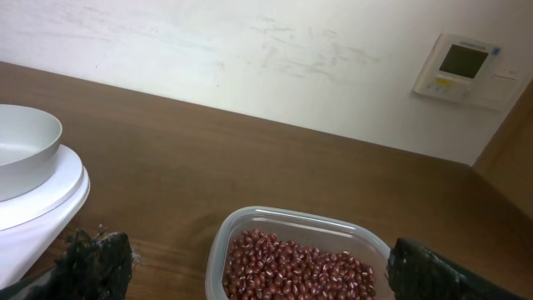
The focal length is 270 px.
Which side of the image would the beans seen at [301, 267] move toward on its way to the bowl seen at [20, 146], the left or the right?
Left.
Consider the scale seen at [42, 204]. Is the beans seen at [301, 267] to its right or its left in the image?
Right.
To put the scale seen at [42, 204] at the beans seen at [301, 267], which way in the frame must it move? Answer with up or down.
Down.
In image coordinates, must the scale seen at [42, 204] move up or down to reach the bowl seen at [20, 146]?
Up.
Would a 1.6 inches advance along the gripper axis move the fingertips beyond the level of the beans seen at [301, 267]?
No.
